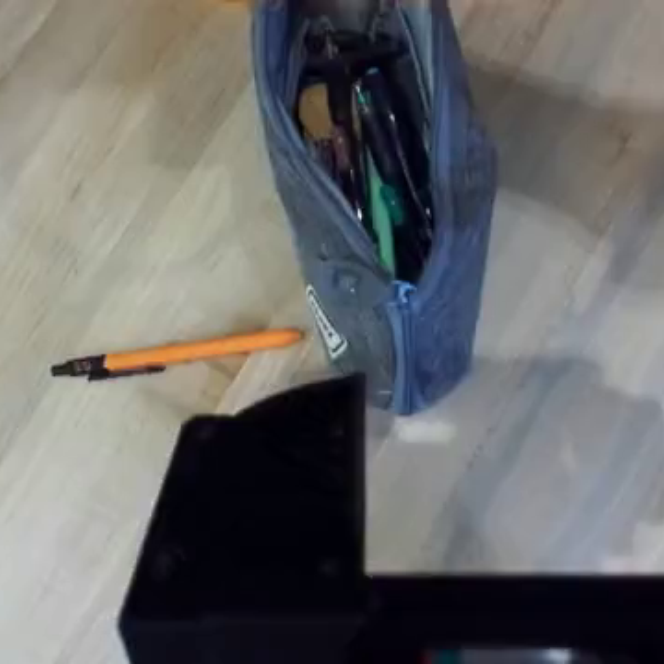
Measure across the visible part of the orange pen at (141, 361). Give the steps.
Actual size ≈ 14.5 cm
Endpoints: (52, 375), (300, 338)
Apparent size = √((300 - 52)² + (375 - 338)²) = 251 px
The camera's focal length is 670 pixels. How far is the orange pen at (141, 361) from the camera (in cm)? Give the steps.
Distance = focal length × actual size / apparent size = 670 × 14.5 / 251 = 38.7 cm
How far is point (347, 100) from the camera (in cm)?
36.3
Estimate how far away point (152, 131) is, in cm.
40.9
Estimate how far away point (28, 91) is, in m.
0.418
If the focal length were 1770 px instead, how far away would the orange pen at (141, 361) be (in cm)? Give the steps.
Distance = focal length × actual size / apparent size = 1770 × 14.5 / 251 = 102.3 cm
